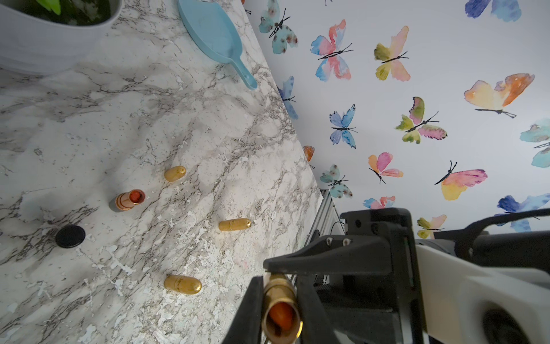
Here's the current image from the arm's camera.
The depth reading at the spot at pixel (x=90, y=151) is 0.235 m.
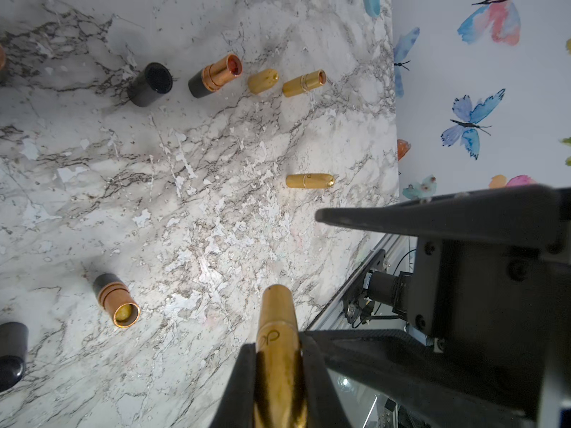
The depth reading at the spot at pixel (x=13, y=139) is 0.150 m.
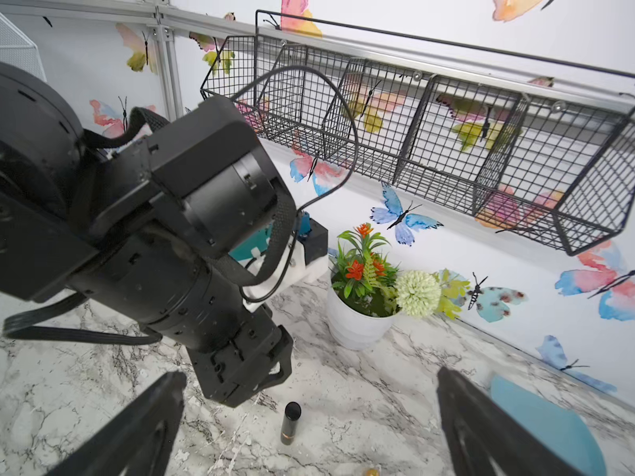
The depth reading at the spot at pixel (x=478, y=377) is 0.482 m.
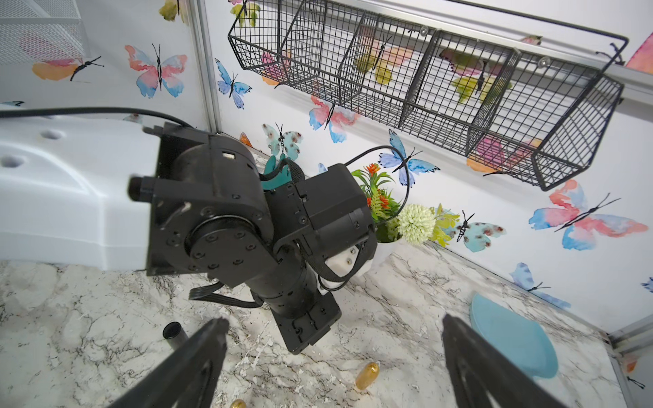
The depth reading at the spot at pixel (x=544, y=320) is 0.475 m.
